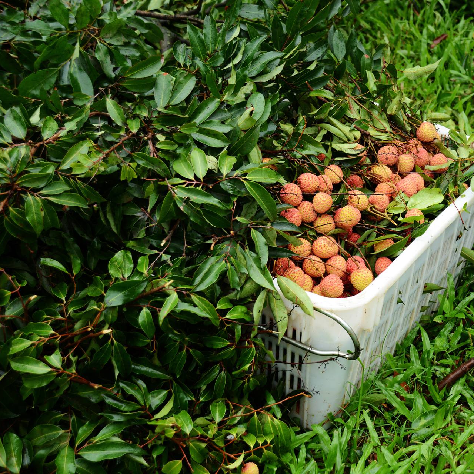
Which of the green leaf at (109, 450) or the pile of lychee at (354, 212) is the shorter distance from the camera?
The green leaf.
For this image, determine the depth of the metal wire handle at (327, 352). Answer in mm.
Approx. 1175 mm.
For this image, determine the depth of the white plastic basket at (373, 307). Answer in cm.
Approx. 115.4 cm.
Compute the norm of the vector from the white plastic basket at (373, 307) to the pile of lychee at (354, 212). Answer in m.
Approx. 0.161 m.
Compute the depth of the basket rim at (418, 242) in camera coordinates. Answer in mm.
Approx. 1236 mm.
